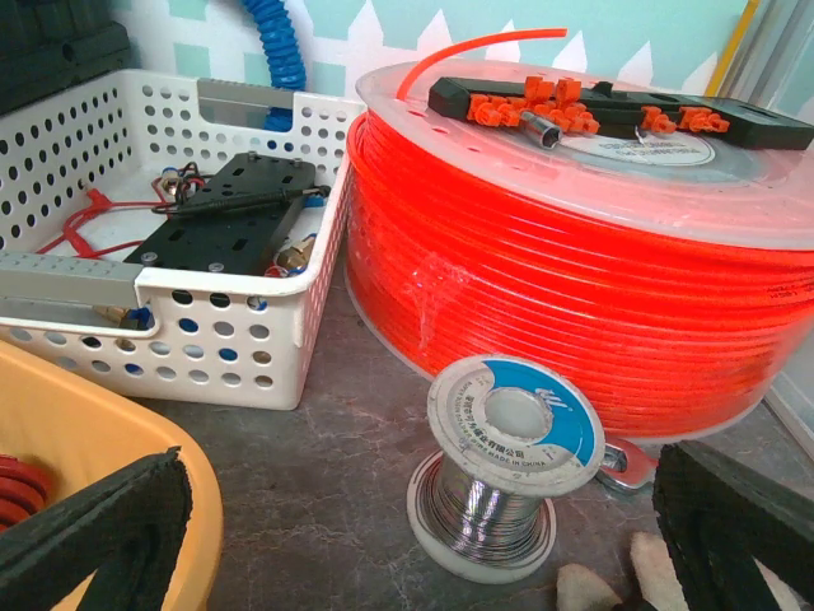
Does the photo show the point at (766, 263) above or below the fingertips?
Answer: above
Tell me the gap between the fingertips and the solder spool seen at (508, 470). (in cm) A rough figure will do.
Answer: 7 cm
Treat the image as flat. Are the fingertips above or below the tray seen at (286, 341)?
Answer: below
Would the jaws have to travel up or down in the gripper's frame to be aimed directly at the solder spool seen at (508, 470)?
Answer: down
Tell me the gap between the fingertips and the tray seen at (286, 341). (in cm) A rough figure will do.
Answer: 12 cm
